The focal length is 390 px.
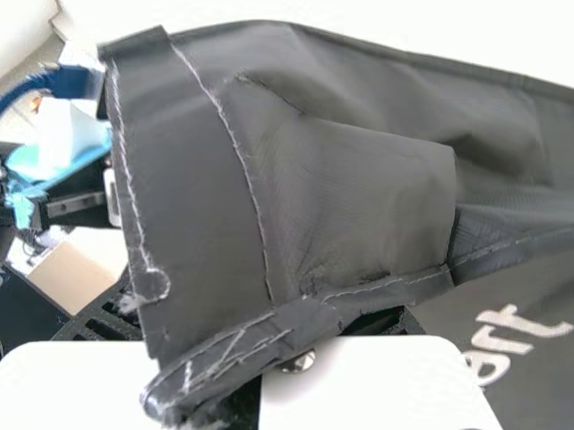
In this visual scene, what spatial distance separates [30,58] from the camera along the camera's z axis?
5.766 ft

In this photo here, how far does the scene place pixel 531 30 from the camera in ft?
1.33

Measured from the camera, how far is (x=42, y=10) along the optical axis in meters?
1.62

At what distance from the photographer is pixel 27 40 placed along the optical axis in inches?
66.11

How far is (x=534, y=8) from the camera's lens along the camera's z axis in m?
0.39

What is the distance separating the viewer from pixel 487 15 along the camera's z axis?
428 millimetres

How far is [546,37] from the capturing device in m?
0.40

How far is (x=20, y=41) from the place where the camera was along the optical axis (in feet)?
5.42

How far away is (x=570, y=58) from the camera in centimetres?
39.8

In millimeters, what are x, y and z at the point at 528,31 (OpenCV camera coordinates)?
(253, -193, 408)
